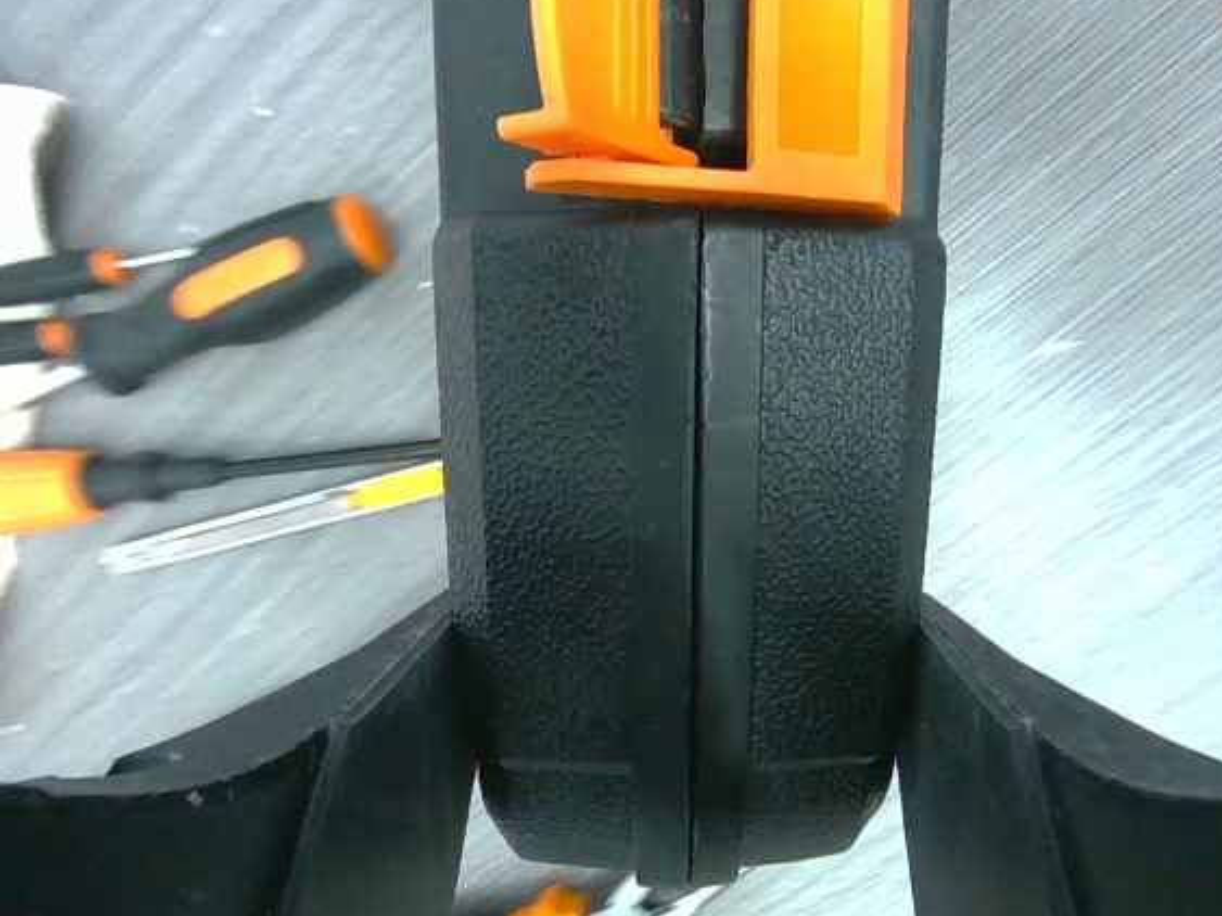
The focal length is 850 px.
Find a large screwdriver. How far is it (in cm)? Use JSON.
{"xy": [272, 272], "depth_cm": 23.0}
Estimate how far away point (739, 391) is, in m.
0.105
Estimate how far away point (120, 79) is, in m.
0.255
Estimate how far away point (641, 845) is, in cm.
12.0
